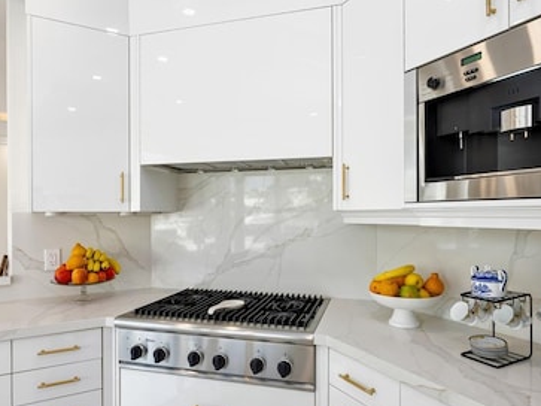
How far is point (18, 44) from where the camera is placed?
87.7 inches

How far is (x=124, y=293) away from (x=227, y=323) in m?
0.99

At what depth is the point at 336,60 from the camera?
5.88 feet

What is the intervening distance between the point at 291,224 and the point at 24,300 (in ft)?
5.00

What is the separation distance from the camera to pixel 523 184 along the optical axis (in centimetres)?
106

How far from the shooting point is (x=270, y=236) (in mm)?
2331

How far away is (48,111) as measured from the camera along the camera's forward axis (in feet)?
6.53

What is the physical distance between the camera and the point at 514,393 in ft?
3.27

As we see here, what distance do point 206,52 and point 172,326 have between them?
130 centimetres

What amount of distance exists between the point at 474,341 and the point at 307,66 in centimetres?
129

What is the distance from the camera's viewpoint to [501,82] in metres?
1.14

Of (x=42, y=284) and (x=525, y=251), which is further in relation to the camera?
(x=42, y=284)

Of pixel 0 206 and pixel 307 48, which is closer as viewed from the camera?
pixel 307 48

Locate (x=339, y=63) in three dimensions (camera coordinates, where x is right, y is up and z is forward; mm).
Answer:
(297, 602, 1781)

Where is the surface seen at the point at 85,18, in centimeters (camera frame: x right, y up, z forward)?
(-92, 91, 205)

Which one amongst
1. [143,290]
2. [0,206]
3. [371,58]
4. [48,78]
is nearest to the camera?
[371,58]

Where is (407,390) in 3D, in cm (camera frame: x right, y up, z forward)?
(41, -56, 117)

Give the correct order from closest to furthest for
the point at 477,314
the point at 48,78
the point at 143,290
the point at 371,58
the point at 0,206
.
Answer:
1. the point at 477,314
2. the point at 371,58
3. the point at 48,78
4. the point at 143,290
5. the point at 0,206

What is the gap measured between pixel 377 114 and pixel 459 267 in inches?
29.2

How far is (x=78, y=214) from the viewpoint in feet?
7.74

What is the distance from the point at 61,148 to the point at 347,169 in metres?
1.40

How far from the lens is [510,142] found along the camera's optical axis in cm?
114
